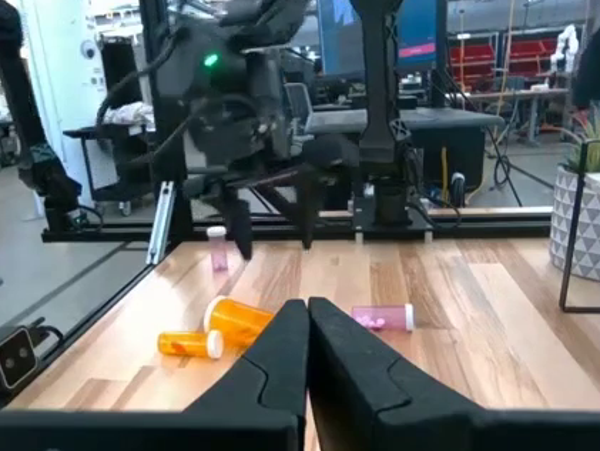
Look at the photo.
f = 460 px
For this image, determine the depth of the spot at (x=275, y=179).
46.2 cm.
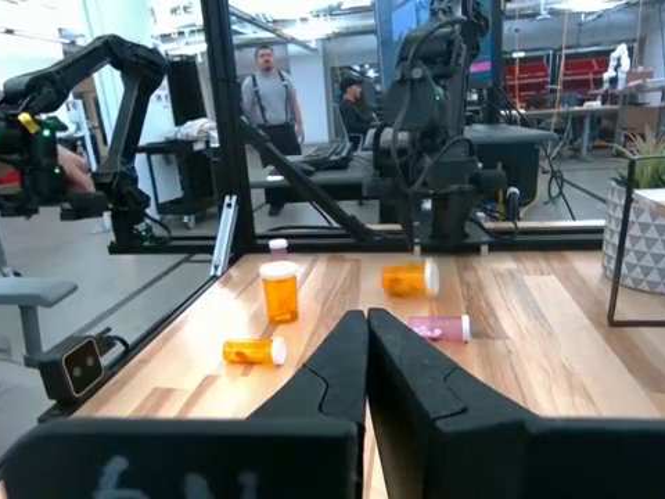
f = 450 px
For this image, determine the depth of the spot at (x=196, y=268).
93.5 cm.
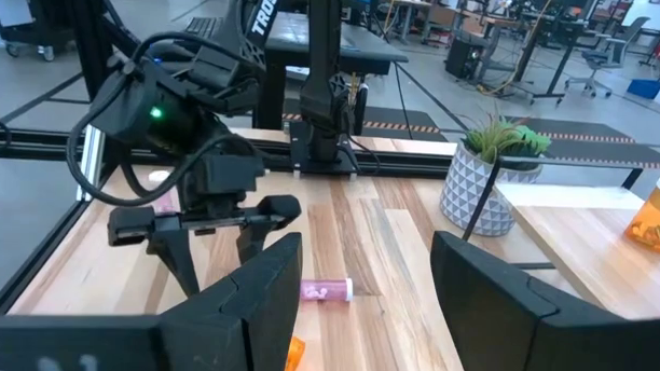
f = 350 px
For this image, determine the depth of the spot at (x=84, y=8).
49.1 cm.
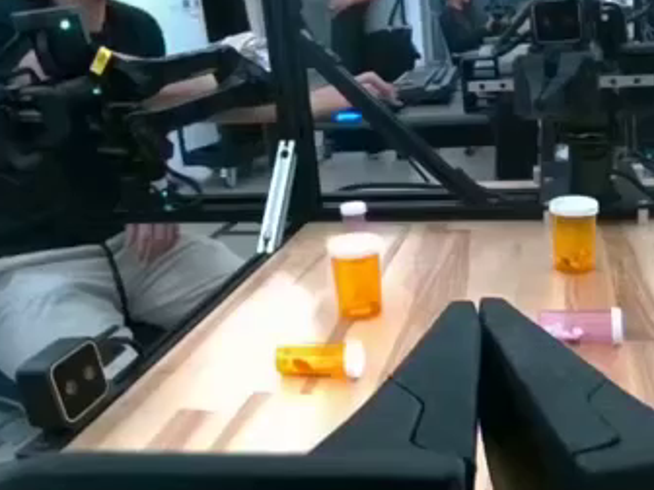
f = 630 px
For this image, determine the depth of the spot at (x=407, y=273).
64.0 cm.
